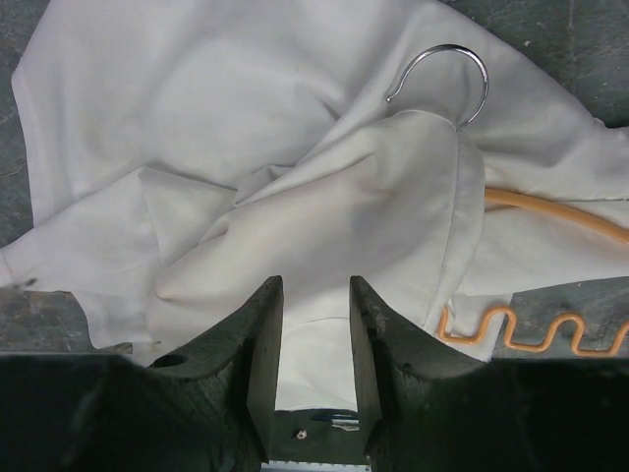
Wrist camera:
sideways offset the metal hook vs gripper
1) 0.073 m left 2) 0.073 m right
2
